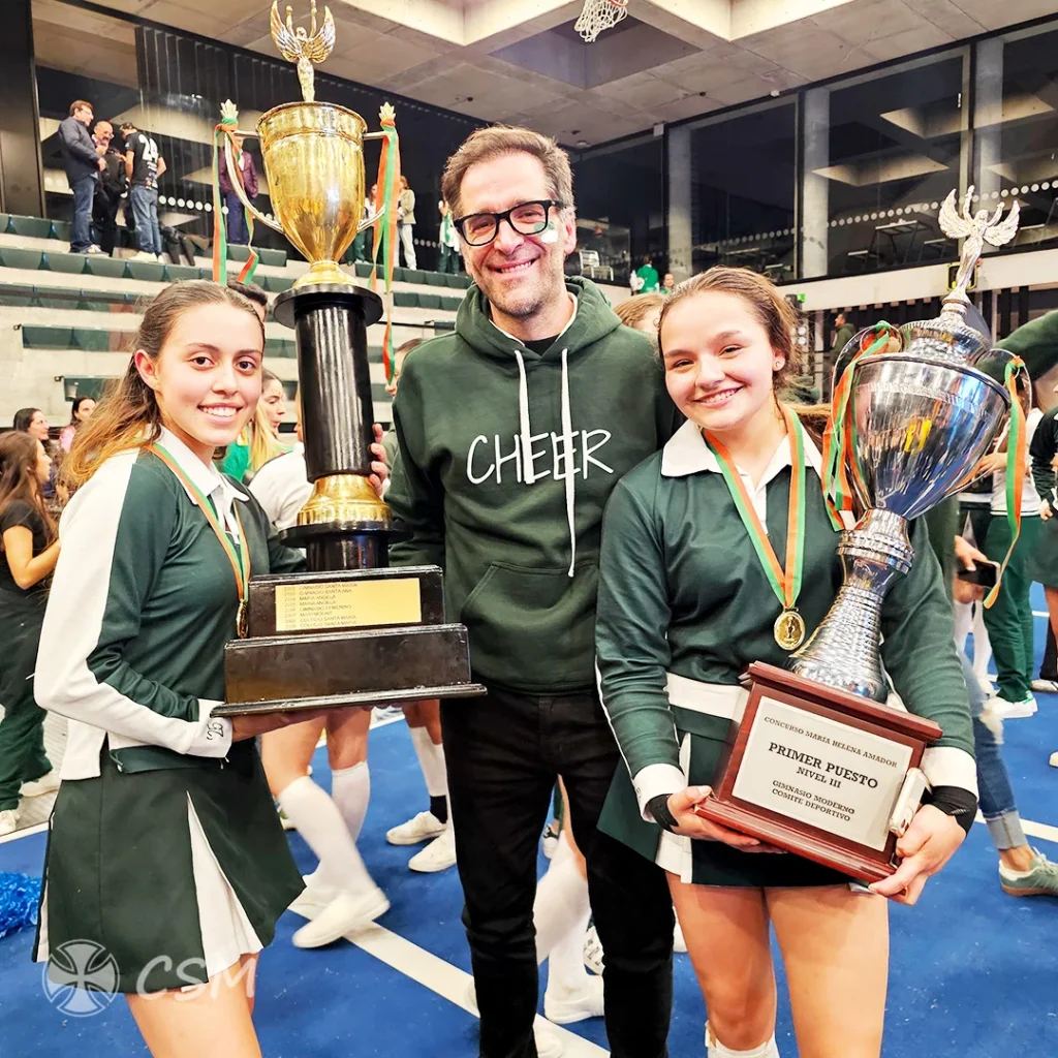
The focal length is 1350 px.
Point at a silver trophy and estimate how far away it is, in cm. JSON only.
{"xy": [908, 454], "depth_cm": 162.3}
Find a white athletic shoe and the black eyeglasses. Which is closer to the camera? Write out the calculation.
White athletic shoe: at (343, 918), depth ≈ 257.7 cm
Black eyeglasses: at (512, 216), depth ≈ 179.5 cm
Compare the depths: 179.5 < 257.7
Closer to the camera: black eyeglasses
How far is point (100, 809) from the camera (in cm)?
165.3
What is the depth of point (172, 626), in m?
1.682
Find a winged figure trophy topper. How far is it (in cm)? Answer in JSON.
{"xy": [974, 234], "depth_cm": 176.6}
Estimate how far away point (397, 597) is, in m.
1.770
